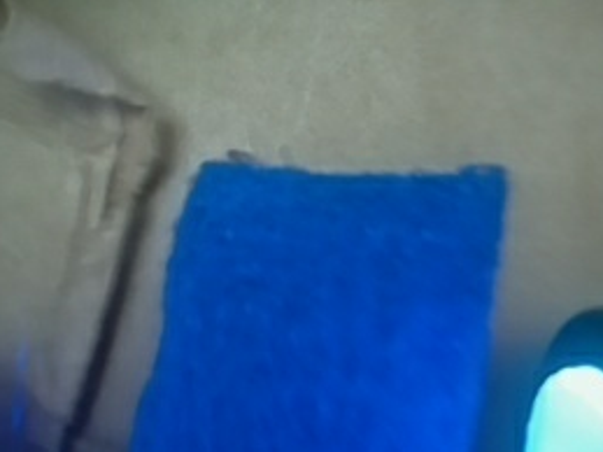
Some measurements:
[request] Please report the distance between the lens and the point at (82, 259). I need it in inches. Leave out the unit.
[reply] 3.2
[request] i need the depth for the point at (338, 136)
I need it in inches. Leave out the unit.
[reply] 3.4
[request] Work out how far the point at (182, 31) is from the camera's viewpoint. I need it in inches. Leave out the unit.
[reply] 3.4
